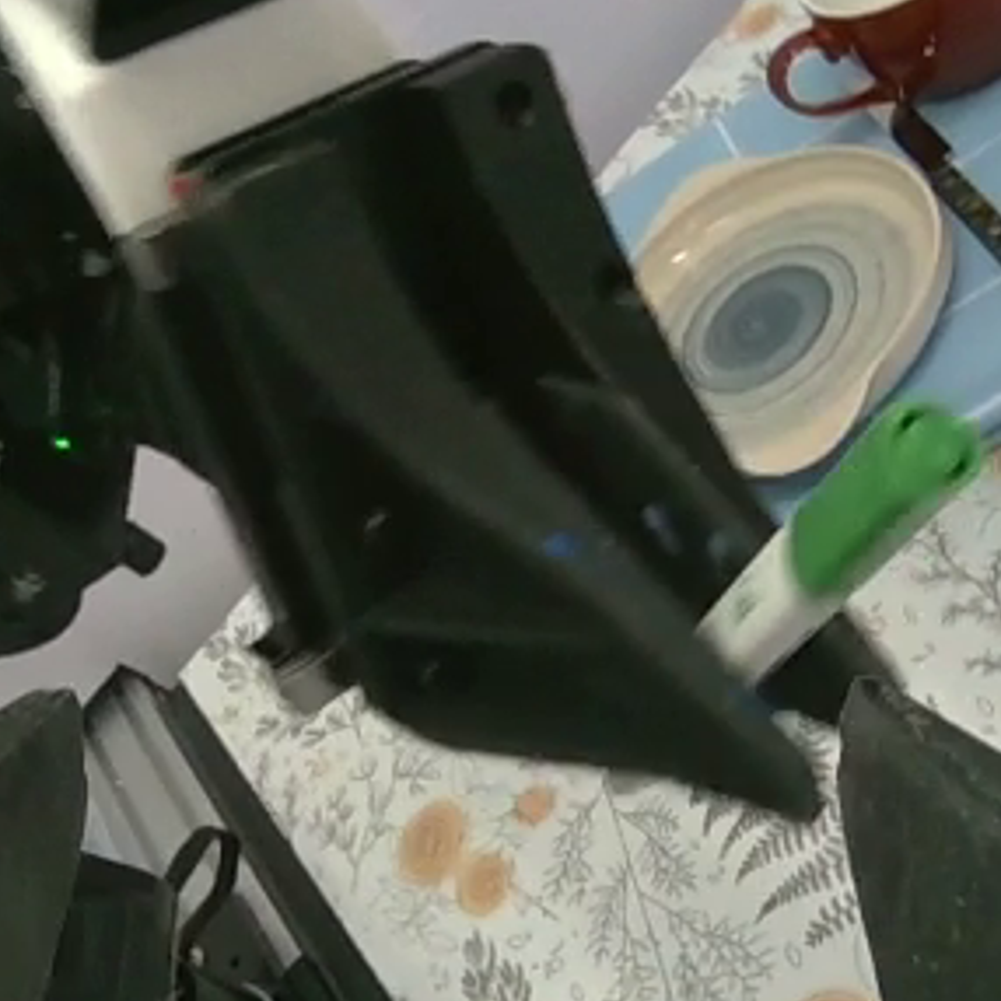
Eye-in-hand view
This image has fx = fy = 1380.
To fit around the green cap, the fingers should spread 0.011 meters.
